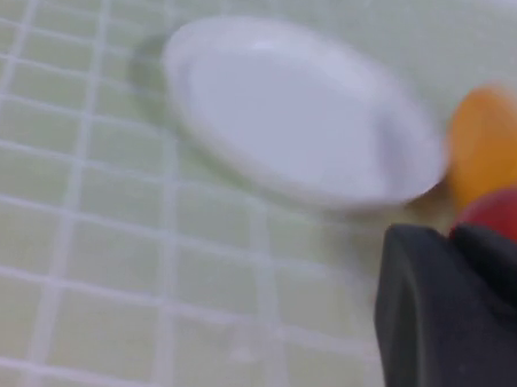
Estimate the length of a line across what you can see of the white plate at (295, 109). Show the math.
Physical span ~ 18.0 cm
Opposite edges: (164, 49), (439, 178)
Span in the image = sqrt((439 - 164)**2 + (178 - 49)**2) = 304 px
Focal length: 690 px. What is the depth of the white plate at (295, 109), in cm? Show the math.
Depth = focal length * physical span / span in the image = 690 * 18.0 / 304 = 40.9 cm
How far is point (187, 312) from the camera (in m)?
0.292
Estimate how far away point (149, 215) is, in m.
0.332
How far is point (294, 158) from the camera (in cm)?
40.5
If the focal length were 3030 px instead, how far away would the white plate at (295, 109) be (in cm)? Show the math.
Depth = focal length * physical span / span in the image = 3030 * 18.0 / 304 = 179.4 cm
